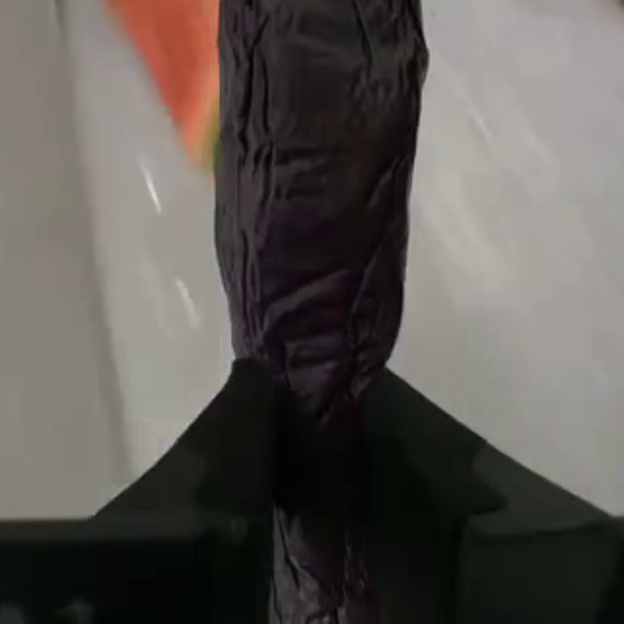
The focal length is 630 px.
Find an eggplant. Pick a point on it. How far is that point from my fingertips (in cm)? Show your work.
Where the fingertips would meet: at (314, 389), depth: about 11.0 cm
Eggplant: at (312, 380), depth: about 9.3 cm
Ahead = object depth - fingertip depth = 9.3 - 11.0 = -1.7 cm
Right of the fingertips: about -0.2 cm
Down from the fingertips: about -0.4 cm
Total distance = sqrt(ahead^2 + right^2 + down^2) = sqrt((-1.7)^2 + (-0.2)^2 + (-0.4)^2) = 1.8 cm
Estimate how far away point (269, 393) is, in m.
0.090
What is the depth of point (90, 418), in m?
0.201
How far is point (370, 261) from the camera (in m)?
0.090
